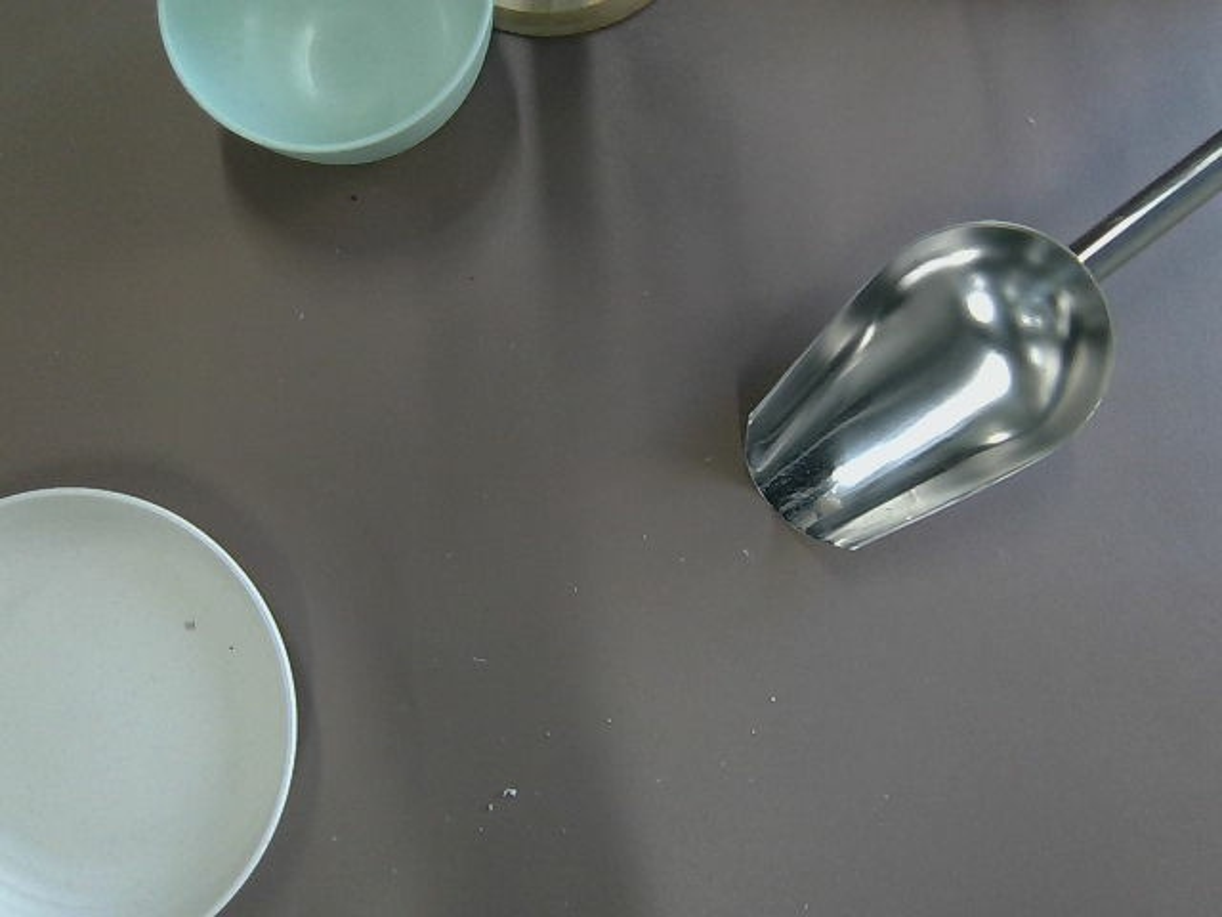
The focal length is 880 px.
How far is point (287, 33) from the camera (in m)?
0.390
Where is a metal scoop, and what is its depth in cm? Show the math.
Pixel: (936, 392)
Edges: (946, 230), (1059, 444)
Apparent span = sqrt((1059 - 946)^2 + (444 - 230)^2) = 242 px
Real span: about 9.4 cm
Depth = focal length * real span / apparent span = 880 * 9.4 / 242 = 34.2 cm
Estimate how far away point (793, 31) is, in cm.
39.2
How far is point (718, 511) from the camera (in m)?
0.380
